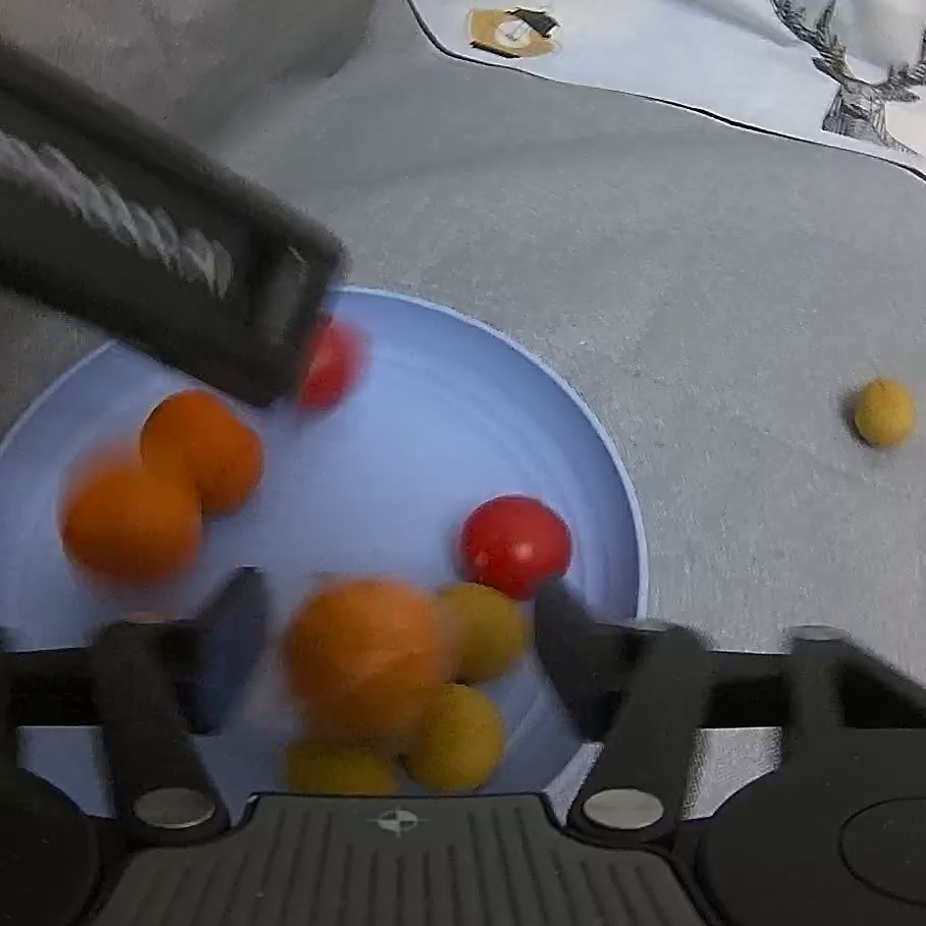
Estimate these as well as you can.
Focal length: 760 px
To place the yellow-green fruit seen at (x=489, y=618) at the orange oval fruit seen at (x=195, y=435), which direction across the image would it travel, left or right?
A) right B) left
B)
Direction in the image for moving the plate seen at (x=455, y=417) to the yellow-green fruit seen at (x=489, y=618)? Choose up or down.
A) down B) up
A)
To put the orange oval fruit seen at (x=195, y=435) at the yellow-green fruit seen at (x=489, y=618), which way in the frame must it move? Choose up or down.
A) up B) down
B)
